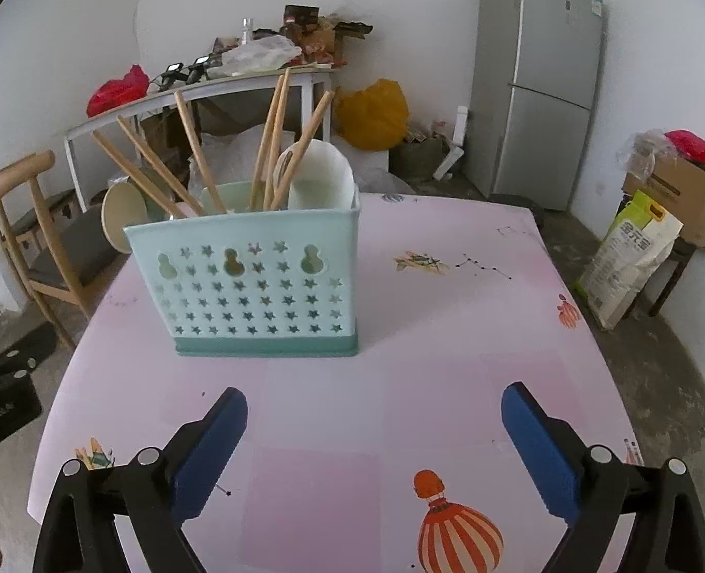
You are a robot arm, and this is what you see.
The spot at pixel <418, 118> lies at roughly 77 inches from the camera.
In camera coordinates, the spot at pixel <203, 57> has a depth of 44 inches.
Between the spot at pixel <170, 520> and the spot at pixel <596, 195>, the one that comes first in depth is the spot at pixel <170, 520>.
The camera sees the spot at pixel <212, 509> at a depth of 7 inches.
The spot at pixel <234, 232> sits 8 inches from the camera.
